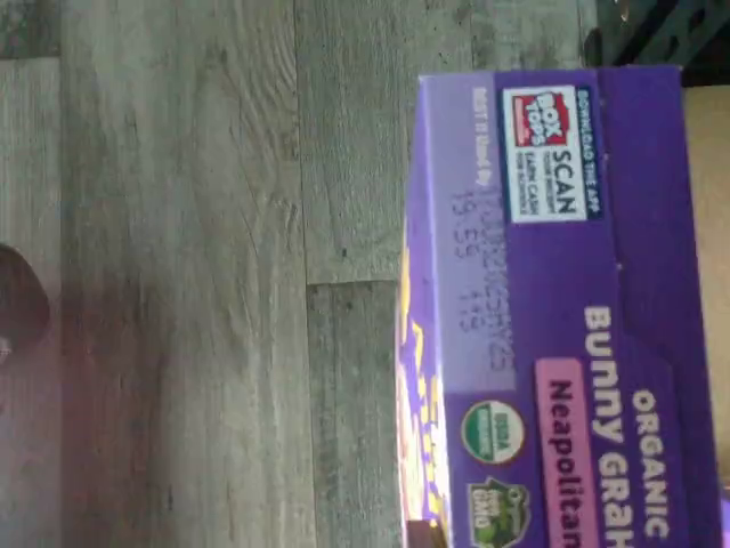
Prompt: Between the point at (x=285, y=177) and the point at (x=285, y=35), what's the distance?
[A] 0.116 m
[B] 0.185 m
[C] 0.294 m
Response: [A] 0.116 m

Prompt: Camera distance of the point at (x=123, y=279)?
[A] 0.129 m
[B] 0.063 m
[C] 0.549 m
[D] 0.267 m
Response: [C] 0.549 m

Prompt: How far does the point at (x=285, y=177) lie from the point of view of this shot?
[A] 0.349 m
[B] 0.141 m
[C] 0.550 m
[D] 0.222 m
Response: [C] 0.550 m

